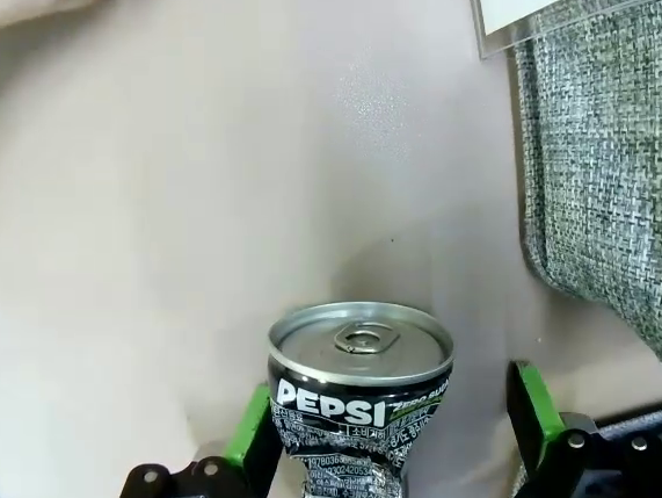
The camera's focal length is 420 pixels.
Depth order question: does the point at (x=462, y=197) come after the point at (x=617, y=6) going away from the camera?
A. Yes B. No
A
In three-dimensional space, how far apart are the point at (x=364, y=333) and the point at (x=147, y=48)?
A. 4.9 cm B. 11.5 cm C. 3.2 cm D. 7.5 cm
B
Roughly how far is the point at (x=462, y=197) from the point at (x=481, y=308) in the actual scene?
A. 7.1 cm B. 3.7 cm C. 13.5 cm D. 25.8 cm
B
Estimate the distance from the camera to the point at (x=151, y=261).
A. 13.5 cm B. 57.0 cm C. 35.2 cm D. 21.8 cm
A
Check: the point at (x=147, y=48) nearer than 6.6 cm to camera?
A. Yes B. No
B
